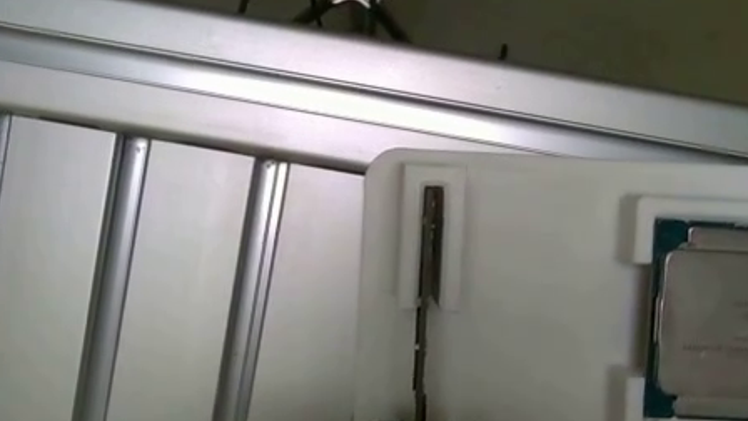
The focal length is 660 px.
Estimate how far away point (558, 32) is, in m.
1.043
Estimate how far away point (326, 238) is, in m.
0.187
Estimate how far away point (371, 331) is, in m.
0.182
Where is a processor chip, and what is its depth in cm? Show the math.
Pixel: (735, 341)
Opposite edges: (730, 419), (741, 226)
Apparent span = √((741 − 730)² + (419 − 226)²) = 193 px
Actual span ≈ 5.1 cm
Depth = focal length × actual span / apparent span = 660 × 5.1 / 193 = 17.4 cm
